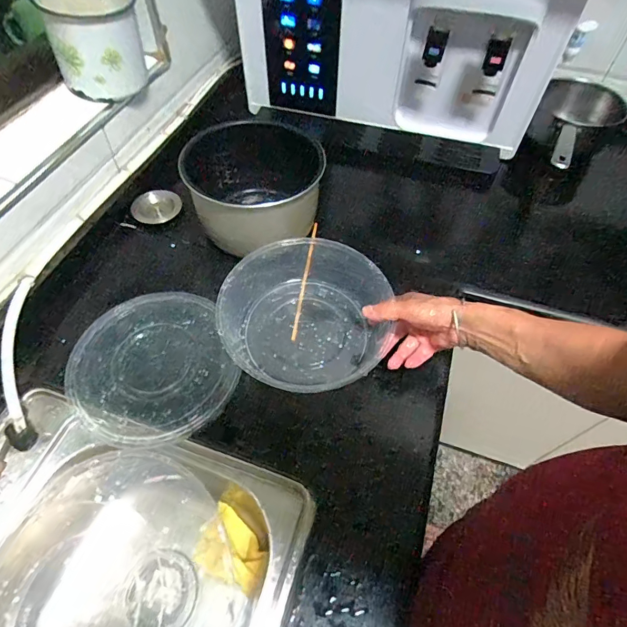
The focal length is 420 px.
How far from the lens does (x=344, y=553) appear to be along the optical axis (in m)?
0.472

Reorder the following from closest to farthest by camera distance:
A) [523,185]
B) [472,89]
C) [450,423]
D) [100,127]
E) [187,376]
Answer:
1. [187,376]
2. [100,127]
3. [472,89]
4. [523,185]
5. [450,423]

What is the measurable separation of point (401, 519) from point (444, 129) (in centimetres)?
71.8

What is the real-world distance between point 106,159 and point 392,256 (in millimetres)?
696

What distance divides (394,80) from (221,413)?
2.191 ft

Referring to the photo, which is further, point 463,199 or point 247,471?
point 463,199

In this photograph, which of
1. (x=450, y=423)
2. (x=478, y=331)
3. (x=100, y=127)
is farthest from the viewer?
(x=450, y=423)

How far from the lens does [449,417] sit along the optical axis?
1.063m

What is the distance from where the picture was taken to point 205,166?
0.732 m

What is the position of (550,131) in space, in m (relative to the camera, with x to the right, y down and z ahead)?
(0.442, -0.340, 0.777)

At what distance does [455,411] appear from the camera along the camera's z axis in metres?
1.031

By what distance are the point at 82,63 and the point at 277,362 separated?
512 millimetres

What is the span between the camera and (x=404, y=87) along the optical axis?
782mm

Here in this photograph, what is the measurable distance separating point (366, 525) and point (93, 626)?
1.347 feet

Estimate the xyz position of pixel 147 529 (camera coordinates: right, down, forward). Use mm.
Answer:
(-250, 326, 627)

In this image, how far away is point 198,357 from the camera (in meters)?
0.577

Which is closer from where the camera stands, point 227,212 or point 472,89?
point 227,212

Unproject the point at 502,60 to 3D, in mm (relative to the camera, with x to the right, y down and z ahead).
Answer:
(307, -410, 675)

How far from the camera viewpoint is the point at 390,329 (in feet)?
1.952

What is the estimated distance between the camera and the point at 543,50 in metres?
0.692

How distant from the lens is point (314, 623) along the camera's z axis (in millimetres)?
422

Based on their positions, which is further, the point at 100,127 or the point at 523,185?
the point at 523,185

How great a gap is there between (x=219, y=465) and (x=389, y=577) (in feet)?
0.776
